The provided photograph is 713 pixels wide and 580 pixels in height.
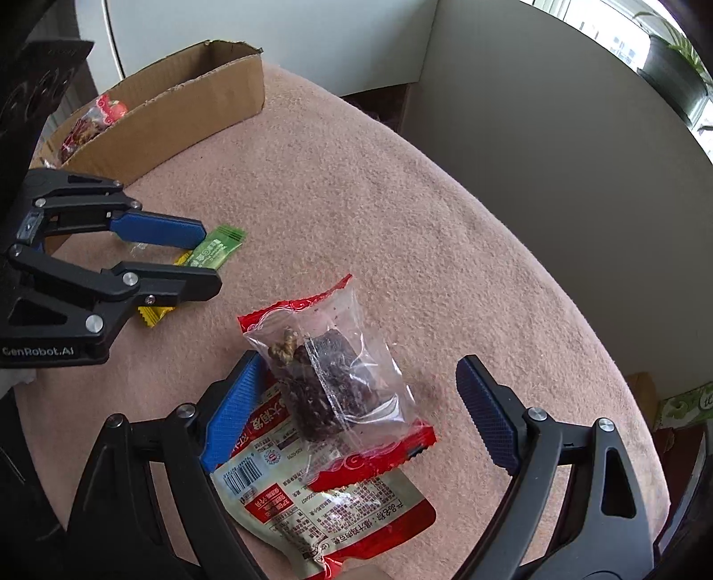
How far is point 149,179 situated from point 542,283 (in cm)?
30.6

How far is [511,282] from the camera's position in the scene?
0.150 metres

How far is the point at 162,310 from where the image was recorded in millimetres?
114

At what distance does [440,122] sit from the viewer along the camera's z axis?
59.2 centimetres

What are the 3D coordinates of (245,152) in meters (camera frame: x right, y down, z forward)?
(-0.087, -0.100, 0.182)

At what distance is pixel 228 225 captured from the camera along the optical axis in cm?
15.1

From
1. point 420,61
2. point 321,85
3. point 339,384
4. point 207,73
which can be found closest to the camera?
point 339,384

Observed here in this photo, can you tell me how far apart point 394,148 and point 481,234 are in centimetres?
9.4

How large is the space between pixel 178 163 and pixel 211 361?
0.166m

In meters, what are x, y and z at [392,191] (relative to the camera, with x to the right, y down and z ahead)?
(0.022, -0.059, 0.172)

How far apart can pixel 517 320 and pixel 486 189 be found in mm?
575

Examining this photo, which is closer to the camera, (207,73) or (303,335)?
(303,335)

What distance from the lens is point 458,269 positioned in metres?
0.151

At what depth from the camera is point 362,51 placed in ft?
1.316

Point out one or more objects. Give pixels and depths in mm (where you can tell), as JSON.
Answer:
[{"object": "flat red-and-white pouch", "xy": [321, 504], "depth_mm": 82}, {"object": "small clear wrapper", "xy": [137, 248]}]

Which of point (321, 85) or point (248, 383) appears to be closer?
point (248, 383)

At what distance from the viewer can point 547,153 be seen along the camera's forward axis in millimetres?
418

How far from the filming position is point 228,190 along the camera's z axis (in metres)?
0.163
